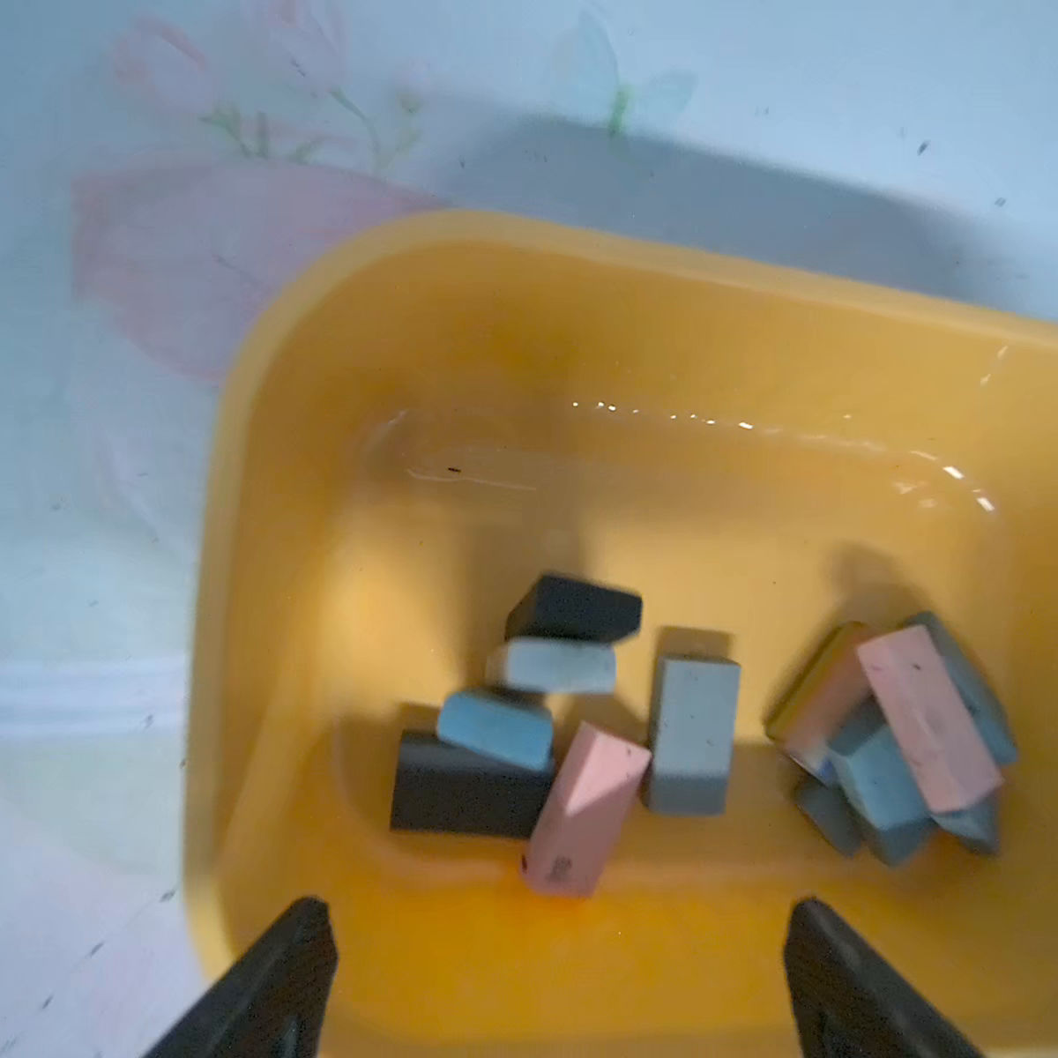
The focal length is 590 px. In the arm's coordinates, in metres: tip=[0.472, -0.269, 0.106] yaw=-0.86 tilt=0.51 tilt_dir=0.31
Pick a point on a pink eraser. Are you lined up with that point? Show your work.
Pink eraser: at (584, 813)
Where the gripper would land: (512, 750)
Error right in the image ≈ 0.020 m
Error up in the image ≈ -0.017 m
Image right, in the arm's axes = (cos(yaw), sin(yaw)) = (cos(-0.86), sin(-0.86)) = (0.652, -0.758)
Image up, in the arm's axes = (-sin(yaw), cos(yaw)) = (0.758, 0.652)
Move = error right · image right + error up · image up = 0.020 · (0.652, -0.758) + (-0.017) · (0.758, 0.652) = (0.000, -0.026) m
Goal = tip + move = (0.472, -0.269) + (0.000, -0.026) = (0.472, -0.295) m
Distance to move = √(0.000² + (-0.026)²) = 0.026 m
Lined up (within 0.02 m)? 0.026 ≥ 0.02, so no
